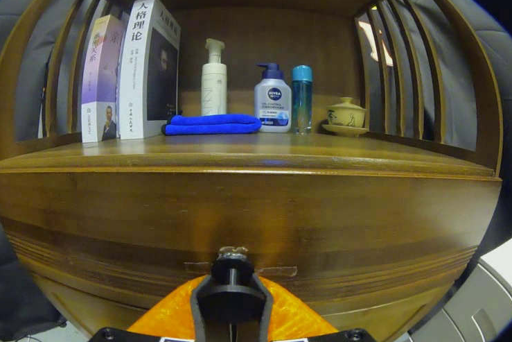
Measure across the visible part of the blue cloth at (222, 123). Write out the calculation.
True span ≈ 15.0 cm
Edges: (165, 125), (260, 123)
Span in pixels = sqrt((260 - 165)^2 + (125 - 123)^2) = 95 px
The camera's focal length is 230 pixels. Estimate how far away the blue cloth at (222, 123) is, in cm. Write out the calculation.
Depth = focal length * true span / span in pixels = 230 * 15.0 / 95 = 36.3 cm
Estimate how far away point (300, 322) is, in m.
0.082
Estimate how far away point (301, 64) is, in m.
0.442
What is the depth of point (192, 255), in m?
0.135
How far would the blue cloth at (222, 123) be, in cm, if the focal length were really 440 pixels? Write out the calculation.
Depth = focal length * true span / span in pixels = 440 * 15.0 / 95 = 69.5 cm
